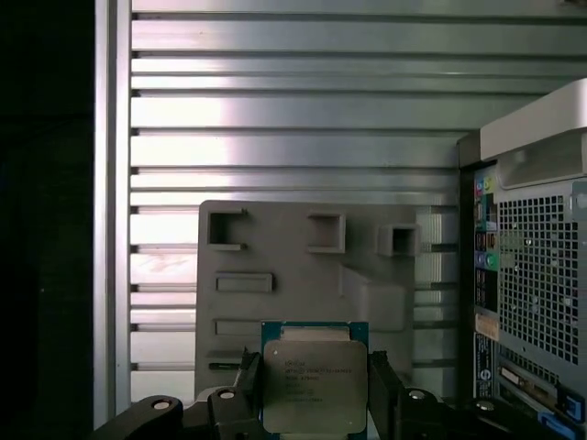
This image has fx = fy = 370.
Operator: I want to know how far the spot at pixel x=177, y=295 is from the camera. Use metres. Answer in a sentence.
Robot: The spot at pixel x=177, y=295 sits 0.368 metres from the camera.
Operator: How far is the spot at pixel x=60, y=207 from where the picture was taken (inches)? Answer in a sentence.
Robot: In camera coordinates, the spot at pixel x=60, y=207 has a depth of 47.1 inches.
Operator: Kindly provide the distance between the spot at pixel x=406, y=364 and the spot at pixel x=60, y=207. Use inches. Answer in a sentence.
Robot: The distance separating the spot at pixel x=406, y=364 and the spot at pixel x=60, y=207 is roughly 48.4 inches.
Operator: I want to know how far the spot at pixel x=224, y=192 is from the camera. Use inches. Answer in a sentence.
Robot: The z-distance from the camera to the spot at pixel x=224, y=192 is 14.6 inches.
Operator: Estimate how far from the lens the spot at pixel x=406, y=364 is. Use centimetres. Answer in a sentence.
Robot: The estimated depth of the spot at pixel x=406, y=364 from the camera is 36.6 centimetres.
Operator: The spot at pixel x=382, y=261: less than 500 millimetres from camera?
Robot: yep
